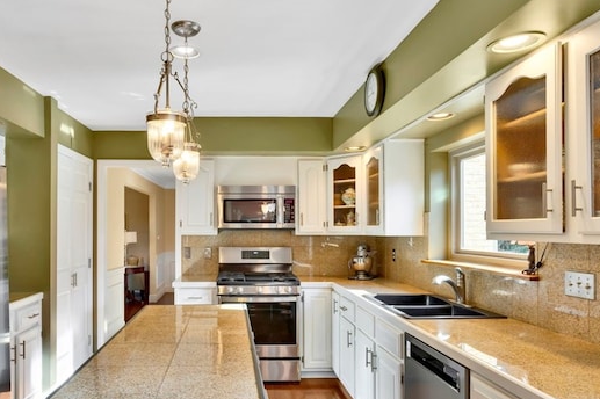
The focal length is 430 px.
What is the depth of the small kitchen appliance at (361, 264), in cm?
408.2
